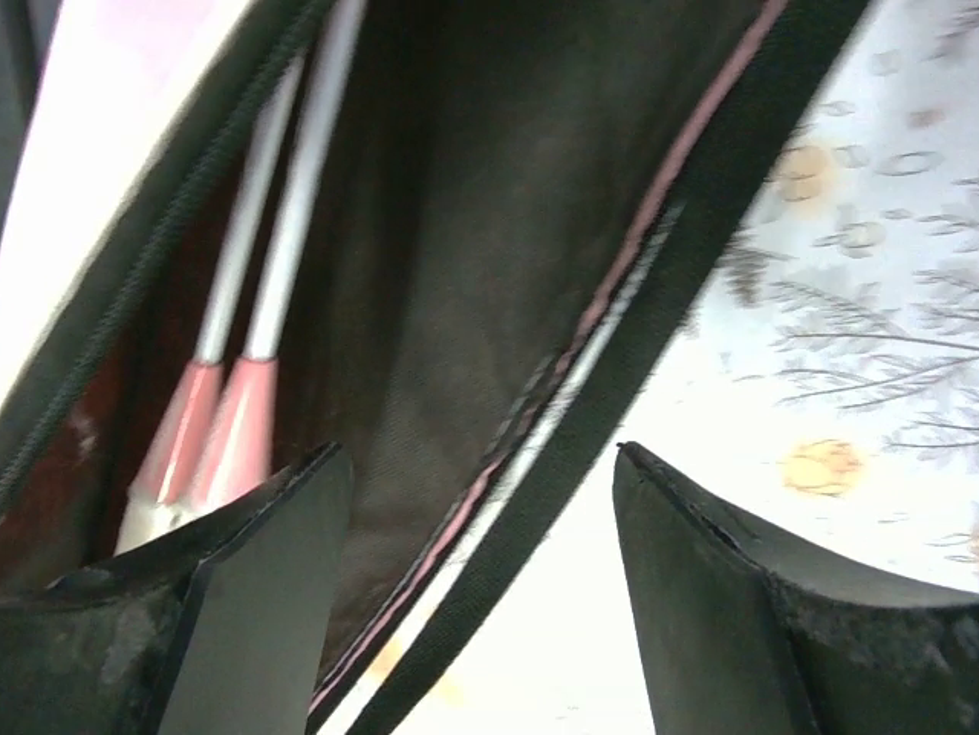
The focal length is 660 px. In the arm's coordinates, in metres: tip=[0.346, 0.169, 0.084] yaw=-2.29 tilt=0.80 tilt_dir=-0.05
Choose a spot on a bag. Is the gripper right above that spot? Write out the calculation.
Bag: at (563, 130)
Going straight down, the gripper lands at: (616, 373)
Offset right in the image ≈ -0.018 m
Offset up in the image ≈ 0.075 m
Image right, in the arm's axes = (cos(yaw), sin(yaw)) = (cos(-2.29), sin(-2.29)) = (-0.659, -0.752)
Image up, in the arm's axes = (-sin(yaw), cos(yaw)) = (0.752, -0.659)
Move = offset right * image right + offset up * image up = -0.018 * (-0.659, -0.752) + 0.075 * (0.752, -0.659) = (0.068, -0.036) m
Target = tip + move = (0.346, 0.169) + (0.068, -0.036) = (0.414, 0.133) m
Distance to move = sqrt(0.068^2 + (-0.036)^2) = 0.077 m
Lined up (within 0.02 m)? 0.077 >= 0.02, so no
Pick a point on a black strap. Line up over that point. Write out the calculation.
Black strap: at (748, 130)
Going straight down, the gripper lands at: (616, 373)
Offset right in the image ≈ 0.035 m
Offset up in the image ≈ 0.073 m
Image right, in the arm's axes = (cos(yaw), sin(yaw)) = (cos(-2.29), sin(-2.29)) = (-0.659, -0.752)
Image up, in the arm's axes = (-sin(yaw), cos(yaw)) = (0.752, -0.659)
Move = offset right * image right + offset up * image up = 0.035 * (-0.659, -0.752) + 0.073 * (0.752, -0.659) = (0.032, -0.074) m
Target = tip + move = (0.346, 0.169) + (0.032, -0.074) = (0.378, 0.095) m
Distance to move = sqrt(0.032^2 + (-0.074)^2) = 0.081 m
Lined up before moving (within 0.02 m)? 0.081 >= 0.02, so no
